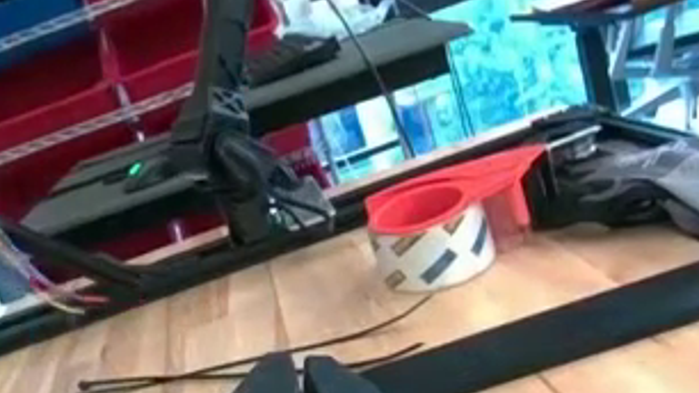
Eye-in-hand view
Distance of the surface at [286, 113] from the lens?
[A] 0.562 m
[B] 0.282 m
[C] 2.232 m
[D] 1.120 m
[D] 1.120 m
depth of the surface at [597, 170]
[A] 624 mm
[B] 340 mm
[A] 624 mm
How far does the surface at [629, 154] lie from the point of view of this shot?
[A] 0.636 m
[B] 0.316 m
[A] 0.636 m
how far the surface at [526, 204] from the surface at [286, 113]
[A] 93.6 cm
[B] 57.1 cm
[B] 57.1 cm
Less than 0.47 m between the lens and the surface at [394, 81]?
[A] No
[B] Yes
[A] No
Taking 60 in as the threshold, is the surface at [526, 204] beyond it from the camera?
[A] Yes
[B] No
[B] No
